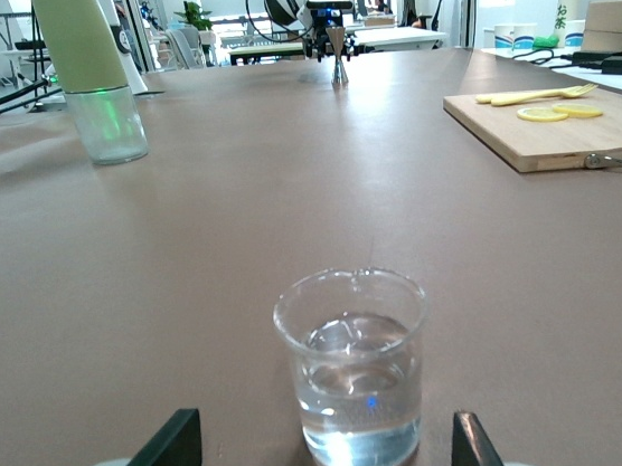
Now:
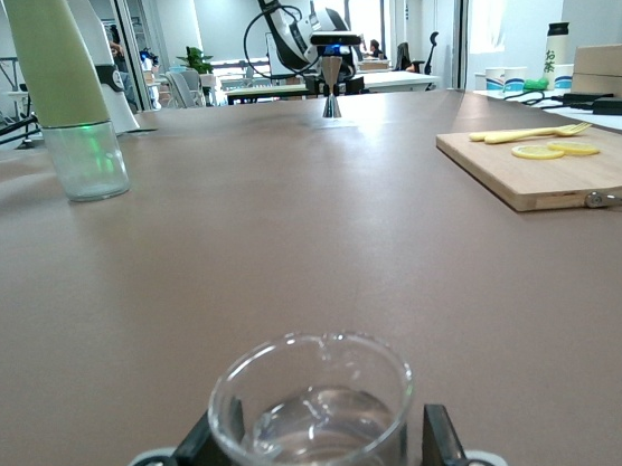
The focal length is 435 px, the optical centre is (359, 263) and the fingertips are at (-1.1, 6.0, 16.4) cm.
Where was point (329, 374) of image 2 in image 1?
[360, 303]
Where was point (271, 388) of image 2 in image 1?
[315, 313]
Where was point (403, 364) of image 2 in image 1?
[419, 291]
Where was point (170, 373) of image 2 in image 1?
[210, 319]
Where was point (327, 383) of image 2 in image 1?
[358, 310]
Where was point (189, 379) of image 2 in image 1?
[227, 323]
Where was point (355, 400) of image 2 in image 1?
[381, 326]
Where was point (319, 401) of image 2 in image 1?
[353, 325]
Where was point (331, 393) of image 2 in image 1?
[362, 320]
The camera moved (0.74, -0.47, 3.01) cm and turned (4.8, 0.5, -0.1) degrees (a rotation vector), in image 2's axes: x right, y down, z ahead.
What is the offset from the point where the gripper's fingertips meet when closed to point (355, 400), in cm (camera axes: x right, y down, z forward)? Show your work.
Match in image 1: (381, 326)
Lens distortion: small
Corrected for the turn = (381, 326) rotated by (-4.8, -0.5, 0.1) degrees = (377, 364)
Shift in y = 364 - 400 = -36 px
Pixels from centre = 364 - 263 = 101 px
Depth = (focal length · move down - pixels from centre · move ahead) / shift = (435 · (-0.47) - 101 · 3.01) / (-36) = (-204.45 - 304.01) / (-36) = -508.46 / (-36) = 14.1 cm
Right of the camera = (x - centre x) · depth / focal length = (355 - 359) · 14.1 / 435 = -0.1 cm
Down from the camera = (y - centre y) · depth / focal length = (400 - 263) · 14.1 / 435 = 4.4 cm
From the fingertips = (right, down, depth) - fingertips = (-0.1, 4.4, 14.1) - (-1.1, 6.0, 16.4) = (1.0, -1.6, -2.3) cm
Would the fingertips close on that exact spot? maybe
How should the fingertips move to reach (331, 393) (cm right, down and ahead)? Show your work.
Match in image 1: (362, 320)
Lens distortion: small
Corrected for the turn = (362, 320) rotated by (-4.8, -0.5, 0.1) degrees = (358, 358)
Shift in y = 358 - 393 = -35 px
Pixels from centre = 358 - 263 = 95 px
Depth = (focal length · move down - pixels from centre · move ahead) / shift = (435 · (-0.47) - 95 · 3.01) / (-35) = (-204.45 - 285.95) / (-35) = -490.4 / (-35) = 14.0 cm
Right of the camera = (x - centre x) · depth / focal length = (331 - 359) · 14.0 / 435 = -0.9 cm
Down from the camera = (y - centre y) · depth / focal length = (393 - 263) · 14.0 / 435 = 4.2 cm
From the fingertips = (right, down, depth) - fingertips = (-0.9, 4.2, 14.0) - (-1.1, 6.0, 16.4) = (0.2, -1.8, -2.4) cm
Would the fingertips close on that exact spot? no
